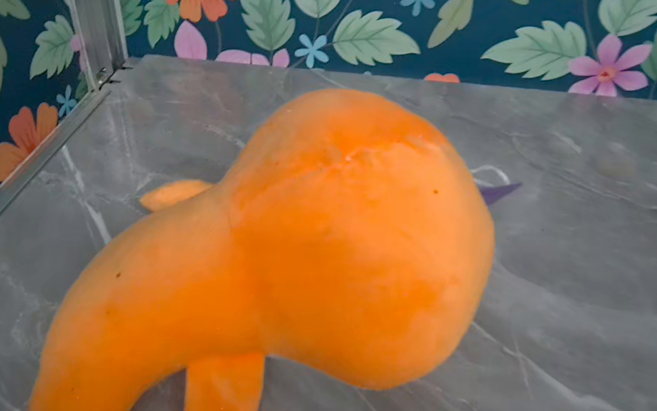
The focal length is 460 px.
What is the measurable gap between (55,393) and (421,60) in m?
0.409

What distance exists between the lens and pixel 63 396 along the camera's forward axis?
0.162 metres

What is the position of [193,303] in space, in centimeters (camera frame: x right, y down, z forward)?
(-5.3, 3.5, 17.3)

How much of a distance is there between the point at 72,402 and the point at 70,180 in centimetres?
19.0

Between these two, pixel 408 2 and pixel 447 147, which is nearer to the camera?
pixel 447 147

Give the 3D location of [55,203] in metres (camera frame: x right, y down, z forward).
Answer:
(-0.187, -0.001, 0.286)

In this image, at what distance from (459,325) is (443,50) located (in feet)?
1.080

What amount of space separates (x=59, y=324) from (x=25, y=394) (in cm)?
4.8

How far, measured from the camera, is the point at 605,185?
0.356 m

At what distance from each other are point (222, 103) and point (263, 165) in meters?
0.237

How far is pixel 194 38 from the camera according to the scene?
0.462 metres

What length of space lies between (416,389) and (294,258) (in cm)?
9.5

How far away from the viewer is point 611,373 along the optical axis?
0.805 ft

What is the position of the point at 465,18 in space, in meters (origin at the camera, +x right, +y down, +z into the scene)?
(0.118, -0.159, 0.441)

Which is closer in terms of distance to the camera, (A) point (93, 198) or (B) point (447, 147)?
(B) point (447, 147)

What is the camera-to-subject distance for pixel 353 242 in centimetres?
16.9

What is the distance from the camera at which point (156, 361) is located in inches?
6.83

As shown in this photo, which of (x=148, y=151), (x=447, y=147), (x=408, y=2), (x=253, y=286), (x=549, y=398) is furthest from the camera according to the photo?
(x=408, y=2)

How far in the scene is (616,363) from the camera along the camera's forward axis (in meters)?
0.249

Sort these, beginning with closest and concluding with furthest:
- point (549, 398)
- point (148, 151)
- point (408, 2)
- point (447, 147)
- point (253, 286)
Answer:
point (253, 286) < point (447, 147) < point (549, 398) < point (148, 151) < point (408, 2)

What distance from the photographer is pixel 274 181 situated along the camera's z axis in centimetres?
17.4

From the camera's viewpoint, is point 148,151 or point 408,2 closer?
point 148,151

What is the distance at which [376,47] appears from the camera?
0.460m
